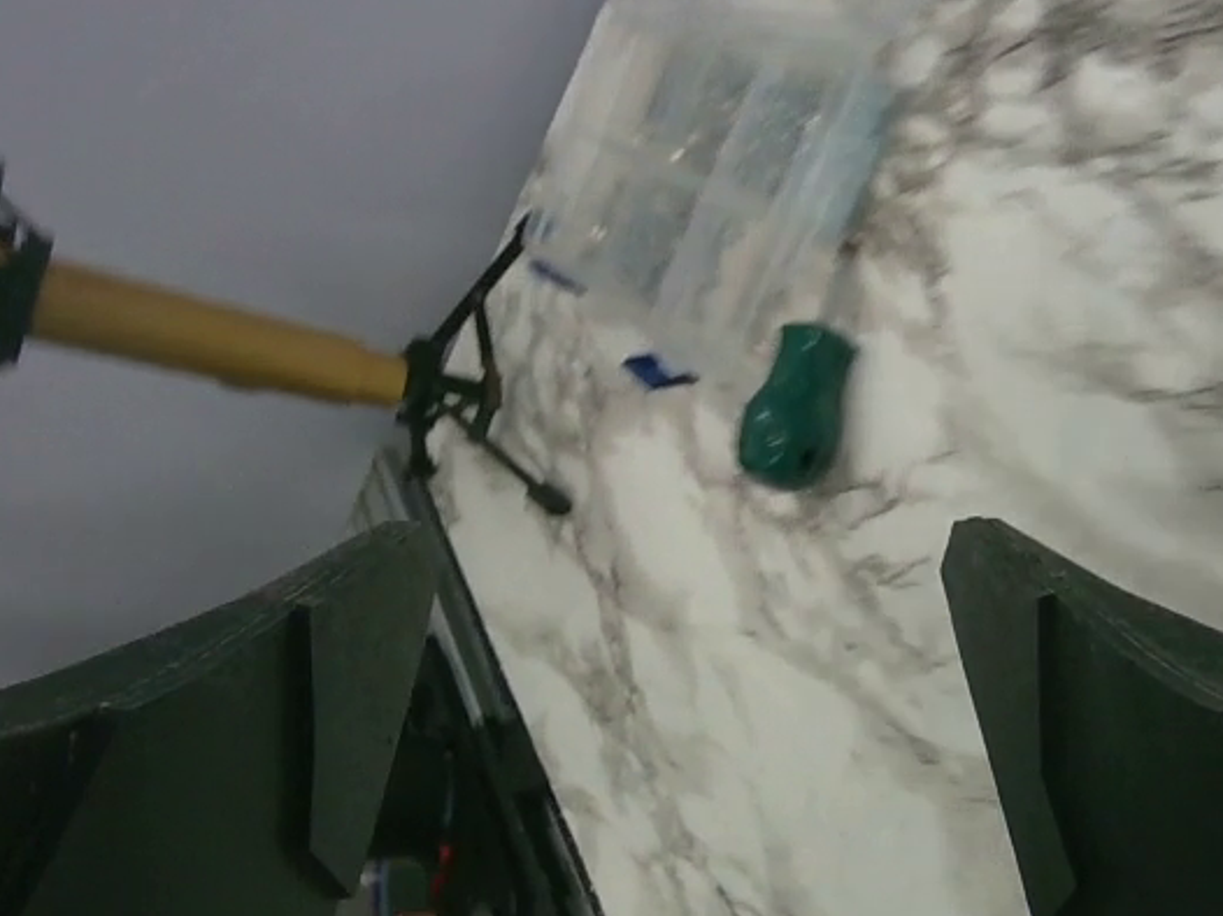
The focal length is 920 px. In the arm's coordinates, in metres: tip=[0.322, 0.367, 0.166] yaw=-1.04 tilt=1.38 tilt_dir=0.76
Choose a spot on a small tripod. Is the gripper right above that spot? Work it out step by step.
Small tripod: at (463, 401)
Where the gripper would land: (1122, 641)
Gap right in the image ≈ -0.356 m
Gap up in the image ≈ 0.184 m
Image right, in the arm's axes = (cos(yaw), sin(yaw)) = (cos(-1.04), sin(-1.04)) = (0.506, -0.862)
Image up, in the arm's axes = (-sin(yaw), cos(yaw)) = (0.862, 0.506)
Move = gap right * image right + gap up * image up = -0.356 * (0.506, -0.862) + 0.184 * (0.862, 0.506) = (-0.022, 0.400) m
New position = tip + move = (0.322, 0.367) + (-0.022, 0.400) = (0.300, 0.767) m
Length of the move = sqrt((-0.022)^2 + 0.400^2) = 0.401 m
Lined up (within 0.02 m)? 0.401 >= 0.02, so no
